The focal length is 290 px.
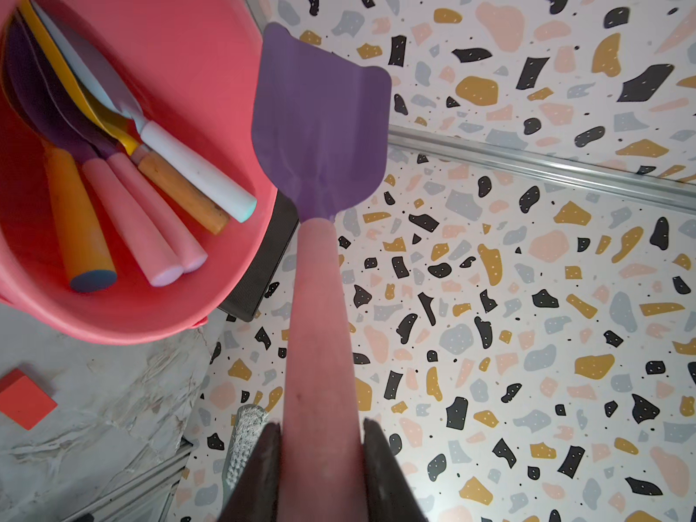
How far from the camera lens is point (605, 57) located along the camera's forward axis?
38.3 cm

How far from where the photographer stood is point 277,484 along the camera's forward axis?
0.237 feet

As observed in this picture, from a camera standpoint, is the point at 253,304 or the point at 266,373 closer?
the point at 253,304

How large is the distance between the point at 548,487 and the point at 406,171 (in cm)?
60.1

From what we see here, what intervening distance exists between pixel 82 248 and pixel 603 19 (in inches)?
20.76

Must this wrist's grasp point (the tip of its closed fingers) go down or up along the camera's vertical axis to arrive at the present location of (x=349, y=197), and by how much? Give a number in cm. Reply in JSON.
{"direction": "up", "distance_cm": 8.4}

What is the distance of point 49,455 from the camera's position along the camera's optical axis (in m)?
0.31

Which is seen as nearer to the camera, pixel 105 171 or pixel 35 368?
pixel 105 171

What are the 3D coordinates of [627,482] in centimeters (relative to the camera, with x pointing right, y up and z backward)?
(46.6, -34.8, -52.1)

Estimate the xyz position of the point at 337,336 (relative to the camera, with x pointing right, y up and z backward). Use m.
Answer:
(-0.004, -0.025, -0.102)

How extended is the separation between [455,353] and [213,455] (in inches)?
21.21

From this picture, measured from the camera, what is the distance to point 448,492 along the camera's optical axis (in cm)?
53.8

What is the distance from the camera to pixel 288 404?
8.6 cm

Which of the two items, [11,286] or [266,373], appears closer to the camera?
[11,286]

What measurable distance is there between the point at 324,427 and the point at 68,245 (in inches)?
7.98

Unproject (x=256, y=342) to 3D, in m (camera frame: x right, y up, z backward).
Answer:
(-0.202, -0.167, -0.619)

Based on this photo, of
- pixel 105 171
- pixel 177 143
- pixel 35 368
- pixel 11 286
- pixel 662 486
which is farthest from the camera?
pixel 662 486

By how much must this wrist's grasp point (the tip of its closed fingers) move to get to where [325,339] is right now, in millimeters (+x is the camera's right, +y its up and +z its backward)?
(0, 28, -7)

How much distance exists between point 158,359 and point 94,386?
0.313 feet

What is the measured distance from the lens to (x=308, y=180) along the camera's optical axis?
0.15 metres

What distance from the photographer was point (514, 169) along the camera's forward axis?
0.60m

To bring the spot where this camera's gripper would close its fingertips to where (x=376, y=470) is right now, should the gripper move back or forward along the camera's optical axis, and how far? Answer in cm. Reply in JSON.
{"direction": "back", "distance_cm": 2.3}

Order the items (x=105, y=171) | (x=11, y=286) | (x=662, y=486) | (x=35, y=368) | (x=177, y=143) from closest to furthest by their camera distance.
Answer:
(x=11, y=286), (x=105, y=171), (x=177, y=143), (x=35, y=368), (x=662, y=486)

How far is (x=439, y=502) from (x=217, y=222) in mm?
598

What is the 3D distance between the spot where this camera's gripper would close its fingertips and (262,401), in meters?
0.58

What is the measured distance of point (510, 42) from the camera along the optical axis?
39.9 cm

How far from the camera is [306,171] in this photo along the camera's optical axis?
0.15 meters
